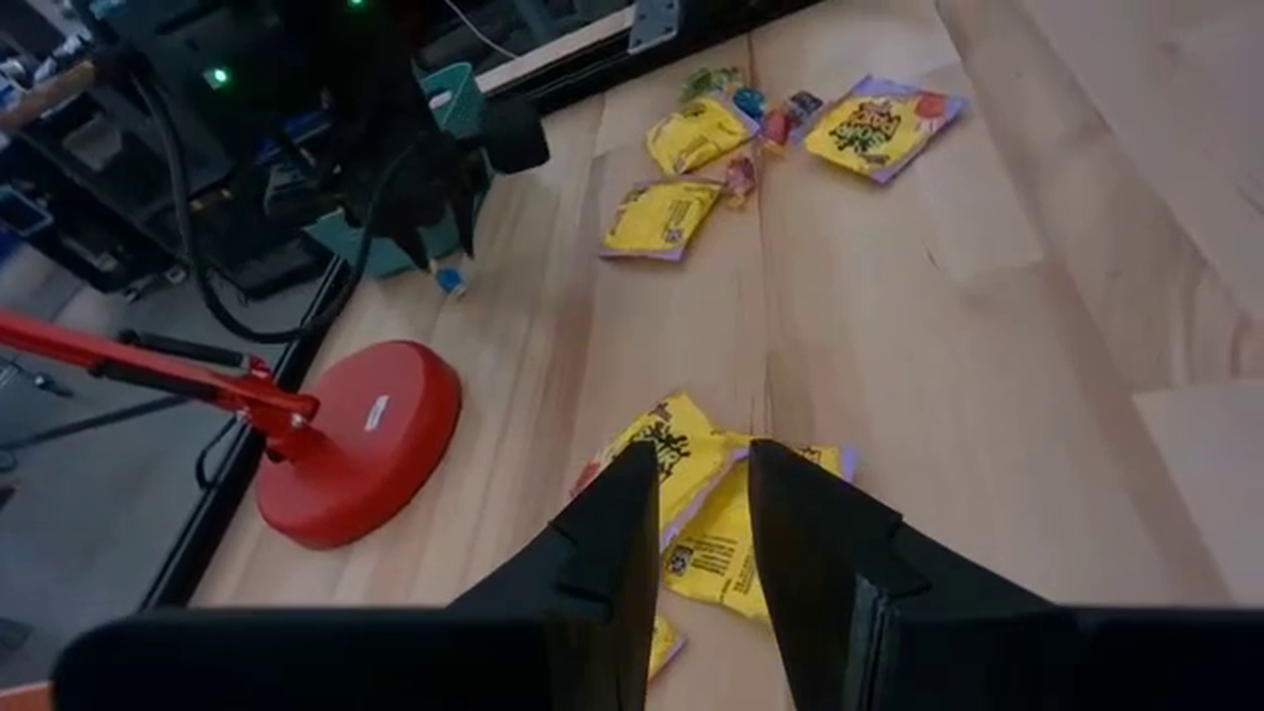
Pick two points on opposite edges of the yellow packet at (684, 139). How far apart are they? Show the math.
Actual size: about 7.2 cm
Endpoints: (652, 157), (737, 110)
Size in the image = sqrt((737 - 652)^2 + (157 - 110)^2) = 97 px
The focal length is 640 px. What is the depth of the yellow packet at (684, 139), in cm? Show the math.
Distance = focal length * actual size / size in the image = 640 * 7.2 / 97 = 47.5 cm
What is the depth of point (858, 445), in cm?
27.8
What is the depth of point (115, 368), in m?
0.35
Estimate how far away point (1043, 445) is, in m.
0.24
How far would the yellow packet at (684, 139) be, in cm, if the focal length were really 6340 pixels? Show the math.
Distance = focal length * actual size / size in the image = 6340 * 7.2 / 97 = 470.6 cm
